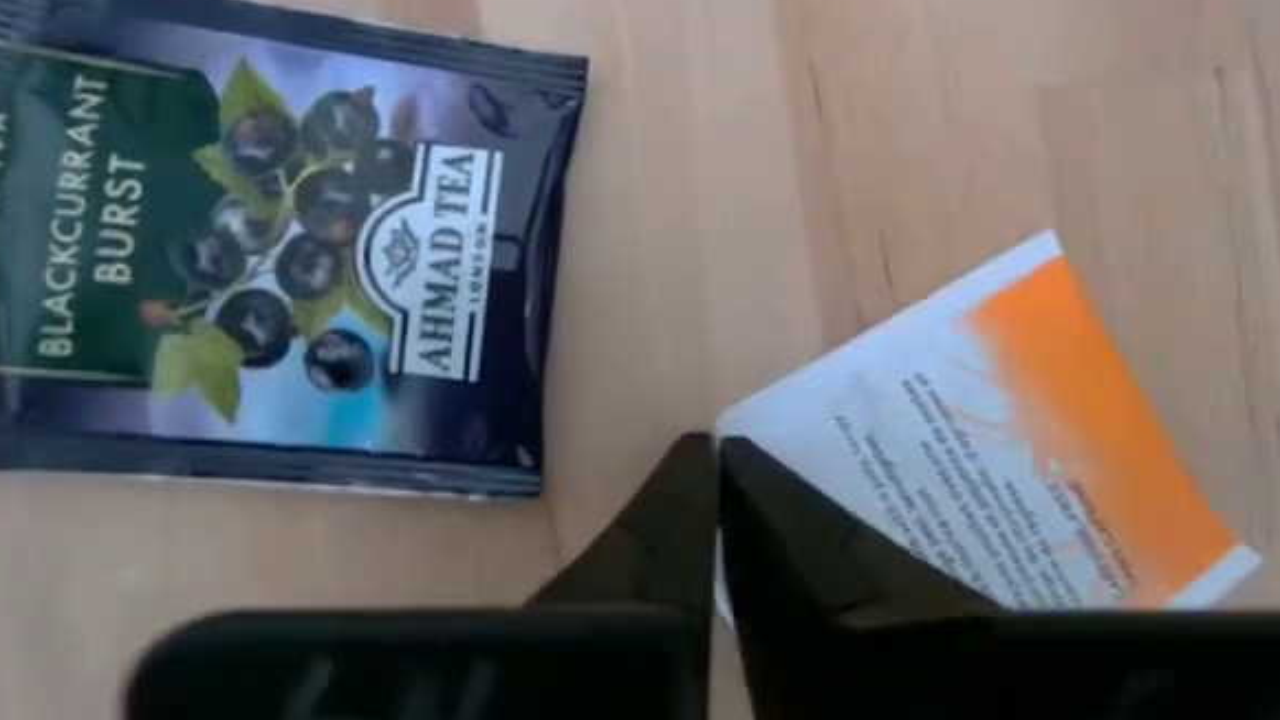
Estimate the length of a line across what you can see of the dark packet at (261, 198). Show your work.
Real size ≈ 5.7 cm
Opposite edges: (230, 479), (282, 9)
Size in pixels = √((282 − 230)² + (479 − 9)²) = 473 px
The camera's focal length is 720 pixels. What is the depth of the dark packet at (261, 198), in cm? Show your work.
Depth = focal length × real size / size in pixels = 720 × 5.7 / 473 = 8.7 cm
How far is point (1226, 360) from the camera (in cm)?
11.5
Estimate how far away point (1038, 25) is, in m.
0.107
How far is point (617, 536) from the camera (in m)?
0.073
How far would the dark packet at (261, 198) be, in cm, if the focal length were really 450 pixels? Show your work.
Depth = focal length × real size / size in pixels = 450 × 5.7 / 473 = 5.4 cm
